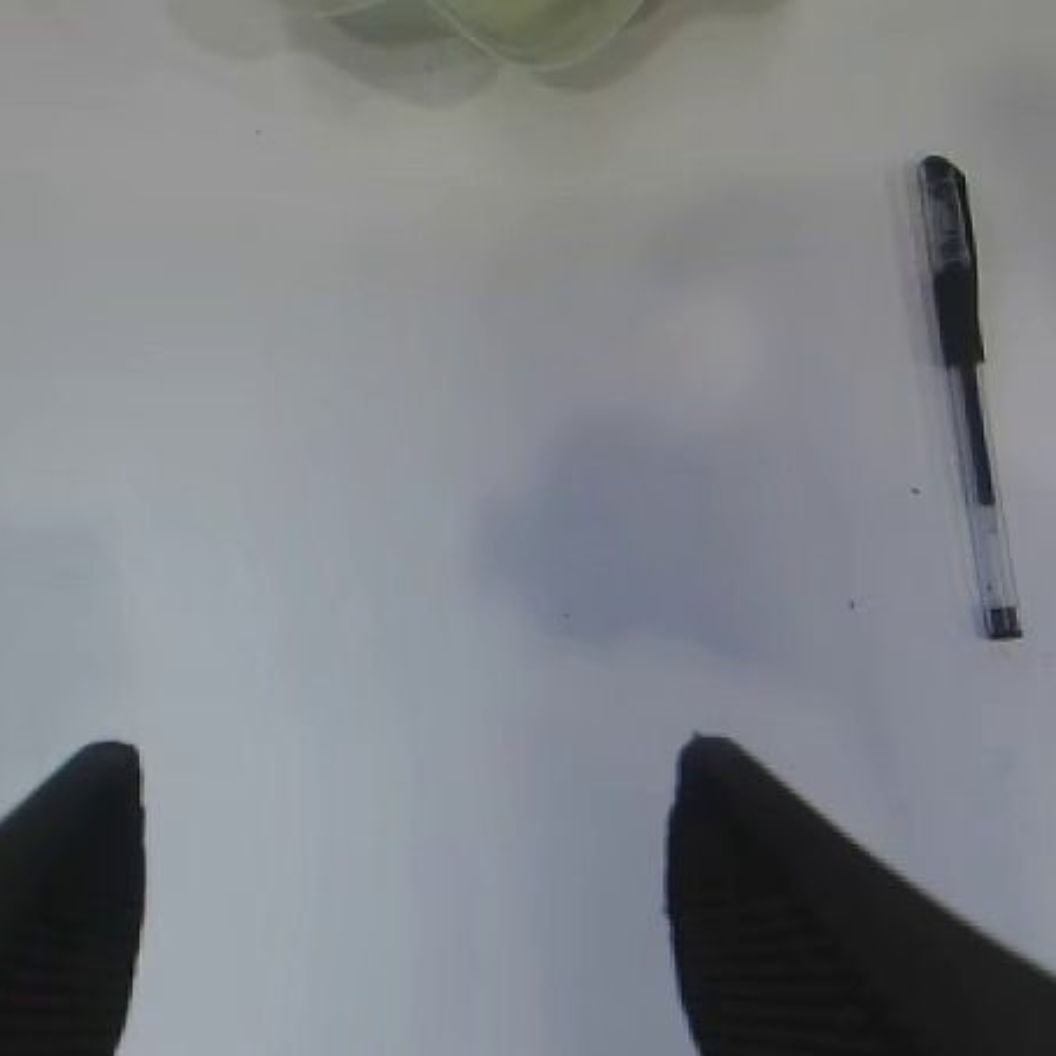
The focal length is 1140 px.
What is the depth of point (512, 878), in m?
0.315
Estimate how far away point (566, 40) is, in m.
0.375
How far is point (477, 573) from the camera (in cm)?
33.4
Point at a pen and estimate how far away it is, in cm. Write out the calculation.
Position in the image: (940, 184)
Opposite edges: (939, 155), (1005, 637)
Span in pixels = √((1005 - 939)² + (637 - 155)²) = 486 px
Real span ≈ 15.1 cm
Depth = focal length × real span / span in pixels = 1140 × 15.1 / 486 = 35.4 cm
